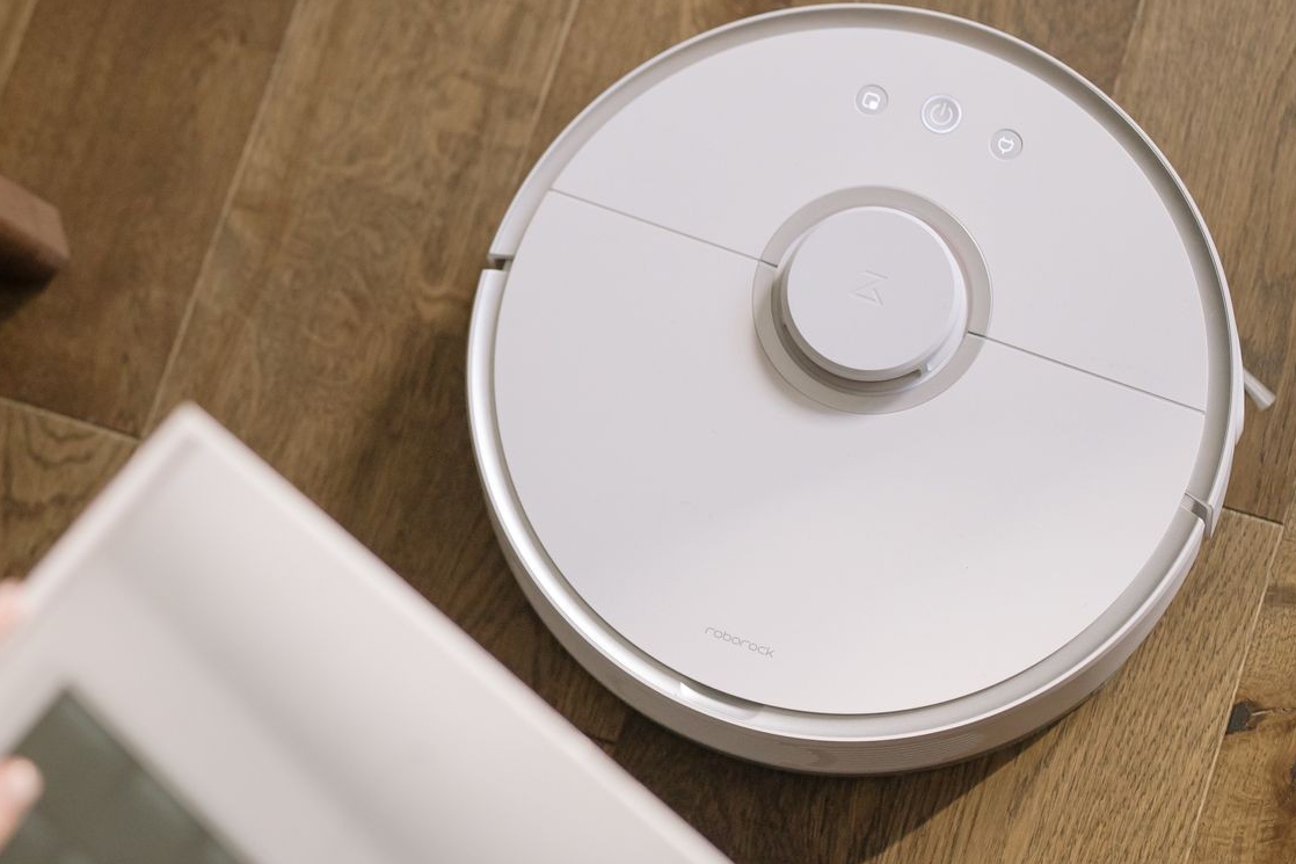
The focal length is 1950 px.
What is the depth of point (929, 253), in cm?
84.4
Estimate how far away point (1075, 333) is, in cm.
84.8
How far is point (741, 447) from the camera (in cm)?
85.7
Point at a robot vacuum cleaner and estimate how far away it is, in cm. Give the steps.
Position in the image: (856, 387)
Endpoints: (475, 455), (1230, 320)
Size in pixels = √((1230 - 475)² + (455 - 320)²) = 767 px
Physical size ≈ 33.7 cm
Depth = focal length · physical size / size in pixels = 1950 · 33.7 / 767 = 85.7 cm
